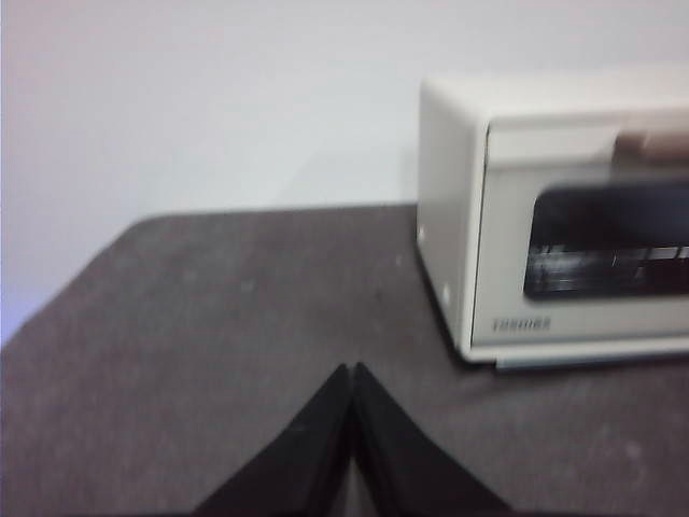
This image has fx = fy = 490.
Which of the spot at (441, 355) and the spot at (624, 486) is the camera farther from?
My answer is the spot at (441, 355).
how far away is the spot at (4, 47) from the camera in this shot
Give it in centimeters.
The camera is 63.4 centimetres from the spot at (4, 47).
Could you figure out which of the spot at (504, 194) and the spot at (275, 197) is farther away?
The spot at (275, 197) is deeper.
